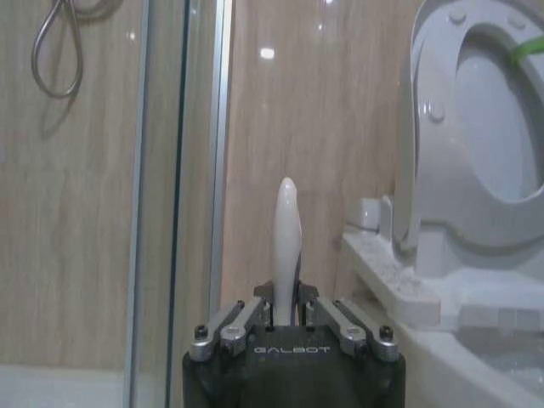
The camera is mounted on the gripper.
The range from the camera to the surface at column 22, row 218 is 0.832 m.
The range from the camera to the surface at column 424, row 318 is 0.370 m.
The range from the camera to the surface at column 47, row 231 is 0.833 m.
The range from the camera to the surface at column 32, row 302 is 0.827 m.
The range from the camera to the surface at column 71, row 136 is 0.849 m.
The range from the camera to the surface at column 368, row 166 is 0.883 m.
